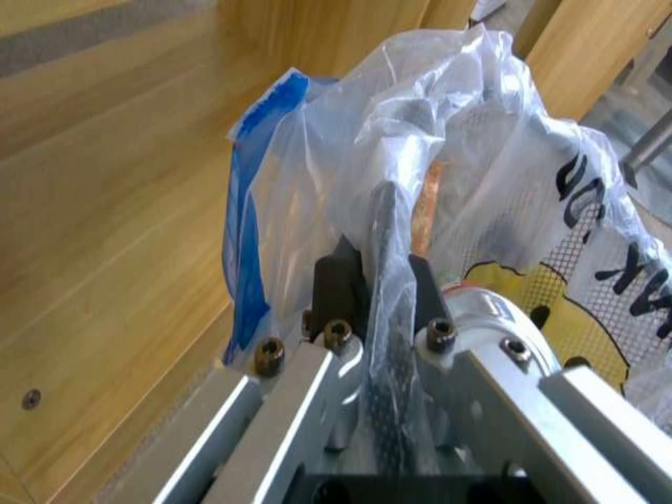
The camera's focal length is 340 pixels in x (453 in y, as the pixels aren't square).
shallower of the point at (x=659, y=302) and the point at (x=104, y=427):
The point at (x=659, y=302)
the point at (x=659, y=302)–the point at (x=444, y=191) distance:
14.6 centimetres
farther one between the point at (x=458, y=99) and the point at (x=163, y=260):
The point at (x=163, y=260)
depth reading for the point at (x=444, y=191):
22.0 centimetres
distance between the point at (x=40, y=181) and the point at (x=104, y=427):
25.2 centimetres
